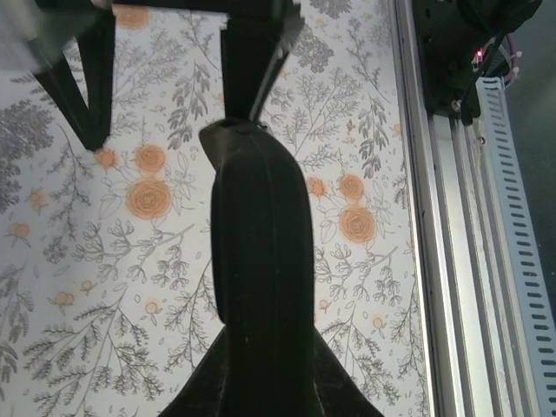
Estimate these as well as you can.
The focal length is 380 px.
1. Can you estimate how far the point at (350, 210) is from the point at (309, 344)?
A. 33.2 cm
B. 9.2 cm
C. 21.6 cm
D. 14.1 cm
A.
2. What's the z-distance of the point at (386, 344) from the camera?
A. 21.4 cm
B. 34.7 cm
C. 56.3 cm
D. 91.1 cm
B.
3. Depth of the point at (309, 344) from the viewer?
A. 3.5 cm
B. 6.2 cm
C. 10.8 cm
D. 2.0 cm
B.
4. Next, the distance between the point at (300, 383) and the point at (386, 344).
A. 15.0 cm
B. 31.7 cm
B.
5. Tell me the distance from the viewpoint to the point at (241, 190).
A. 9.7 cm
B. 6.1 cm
B.
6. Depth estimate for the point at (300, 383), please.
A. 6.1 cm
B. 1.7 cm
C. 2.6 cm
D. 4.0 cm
A.
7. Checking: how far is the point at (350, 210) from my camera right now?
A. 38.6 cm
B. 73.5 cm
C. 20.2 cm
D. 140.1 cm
A.
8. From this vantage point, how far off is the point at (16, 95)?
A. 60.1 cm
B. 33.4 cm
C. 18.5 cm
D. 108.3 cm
B.
